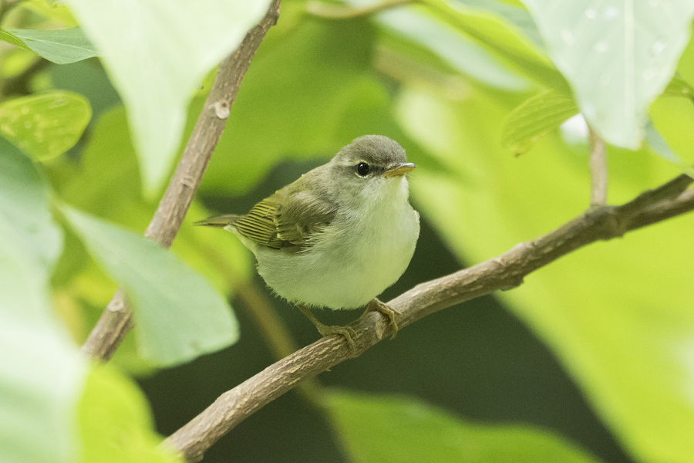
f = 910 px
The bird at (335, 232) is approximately 2.3in in width.
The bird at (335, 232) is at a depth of 11.5in.
